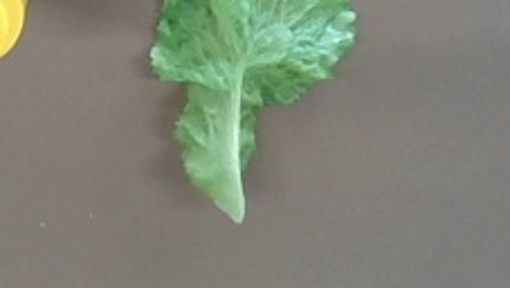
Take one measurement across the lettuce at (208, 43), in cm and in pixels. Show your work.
Actual size ≈ 10.0 cm
Endpoints: (161, 13), (295, 100)
Size in pixels = √((295 - 161)² + (100 - 13)²) = 160 px
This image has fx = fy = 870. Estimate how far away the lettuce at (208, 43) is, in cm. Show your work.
Depth = focal length · actual size / size in pixels = 870 · 10.0 / 160 = 54.4 cm
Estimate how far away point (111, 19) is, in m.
0.530
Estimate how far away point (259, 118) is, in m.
0.554
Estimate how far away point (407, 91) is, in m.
0.554
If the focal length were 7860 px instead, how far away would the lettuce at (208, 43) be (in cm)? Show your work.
Depth = focal length · actual size / size in pixels = 7860 · 10.0 / 160 = 491.2 cm
